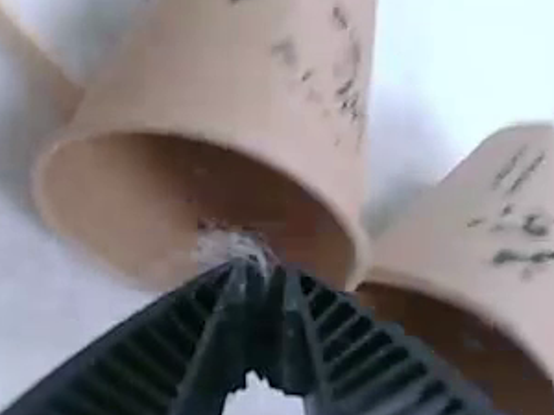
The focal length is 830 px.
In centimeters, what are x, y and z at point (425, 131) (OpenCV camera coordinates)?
(5.0, -2.6, 27.8)

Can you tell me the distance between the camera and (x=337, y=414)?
10.0 centimetres

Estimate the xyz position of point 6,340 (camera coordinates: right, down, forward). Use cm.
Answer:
(-6.5, 3.2, 20.6)

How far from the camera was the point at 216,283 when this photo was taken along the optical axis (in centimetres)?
12.8

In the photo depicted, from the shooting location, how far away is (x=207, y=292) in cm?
12.6

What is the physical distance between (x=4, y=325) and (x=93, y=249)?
0.027 m

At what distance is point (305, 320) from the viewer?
0.117 meters

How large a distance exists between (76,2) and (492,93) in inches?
5.86

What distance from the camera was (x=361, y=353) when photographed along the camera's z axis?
11.0 cm

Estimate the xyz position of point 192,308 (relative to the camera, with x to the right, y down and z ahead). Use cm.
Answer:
(-1.2, 1.4, 12.0)

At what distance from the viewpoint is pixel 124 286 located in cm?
22.2

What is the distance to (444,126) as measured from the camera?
0.282 meters

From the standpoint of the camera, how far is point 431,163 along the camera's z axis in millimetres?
277

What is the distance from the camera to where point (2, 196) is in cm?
21.2
